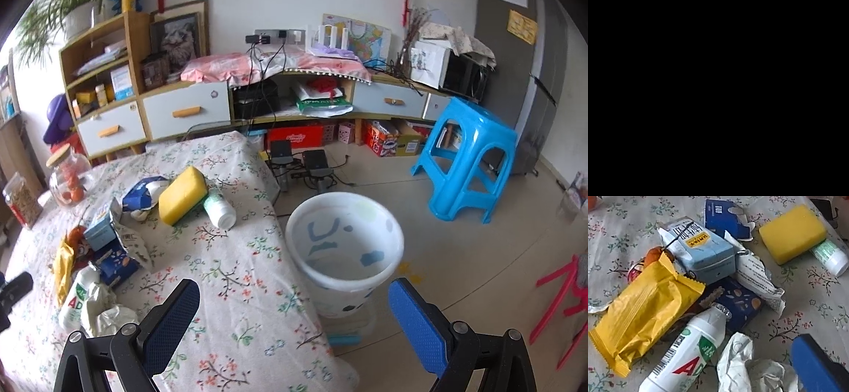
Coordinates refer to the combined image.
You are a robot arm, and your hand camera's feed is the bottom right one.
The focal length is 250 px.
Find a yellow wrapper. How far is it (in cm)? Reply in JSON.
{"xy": [647, 312], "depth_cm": 22.4}
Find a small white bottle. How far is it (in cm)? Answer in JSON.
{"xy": [831, 255], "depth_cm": 31.4}
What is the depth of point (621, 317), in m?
0.23
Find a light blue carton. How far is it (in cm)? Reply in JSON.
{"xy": [702, 251], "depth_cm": 26.6}
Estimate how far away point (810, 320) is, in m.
0.28
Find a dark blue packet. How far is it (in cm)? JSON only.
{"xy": [738, 306], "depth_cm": 26.6}
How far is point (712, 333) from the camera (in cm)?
21.8
